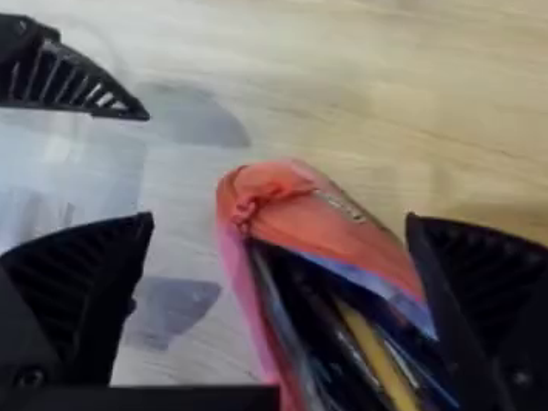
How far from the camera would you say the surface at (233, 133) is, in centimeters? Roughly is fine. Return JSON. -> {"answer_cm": 39}
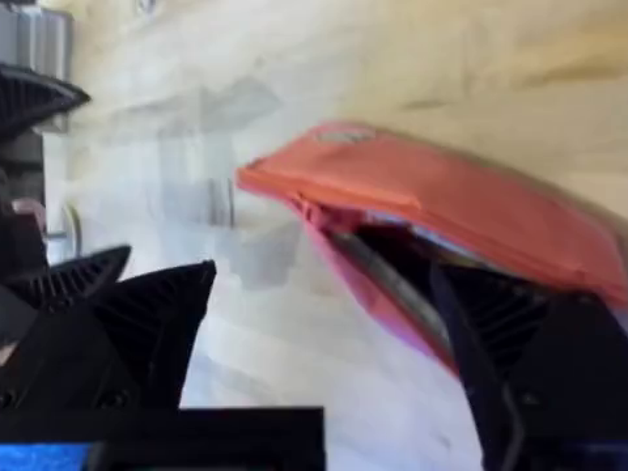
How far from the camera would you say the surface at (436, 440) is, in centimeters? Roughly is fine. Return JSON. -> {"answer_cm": 31}
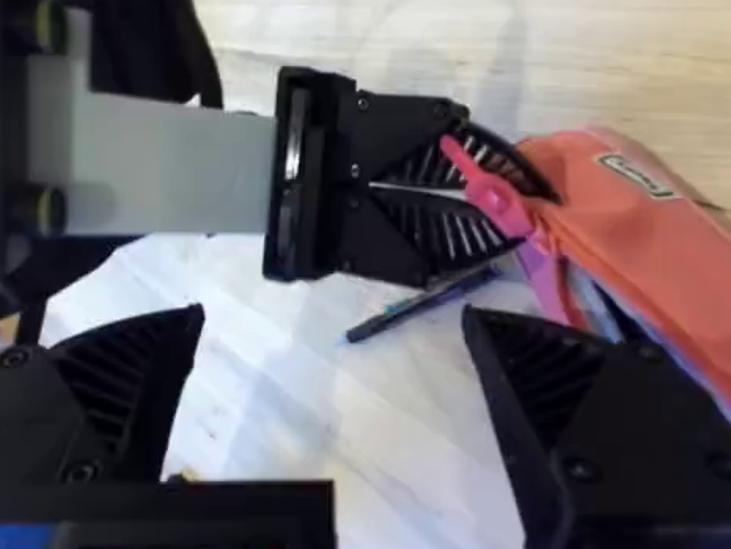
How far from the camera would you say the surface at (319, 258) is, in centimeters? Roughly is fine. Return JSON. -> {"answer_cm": 27}
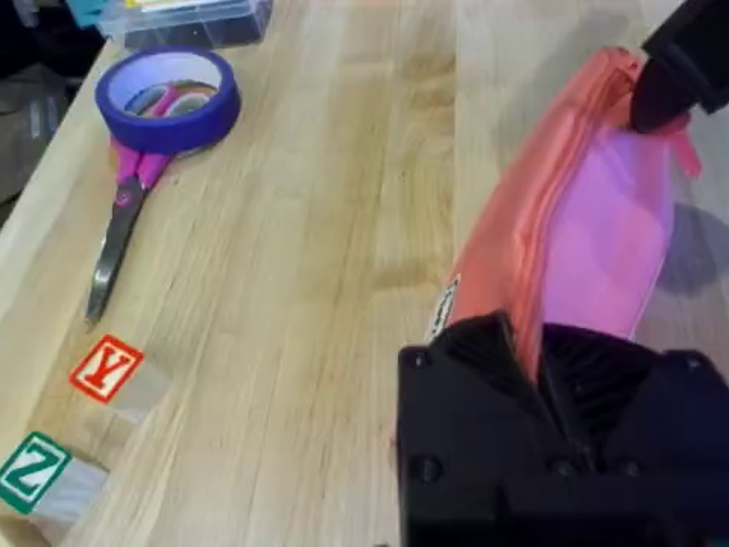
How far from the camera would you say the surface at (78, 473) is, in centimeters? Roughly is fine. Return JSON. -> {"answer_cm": 27}
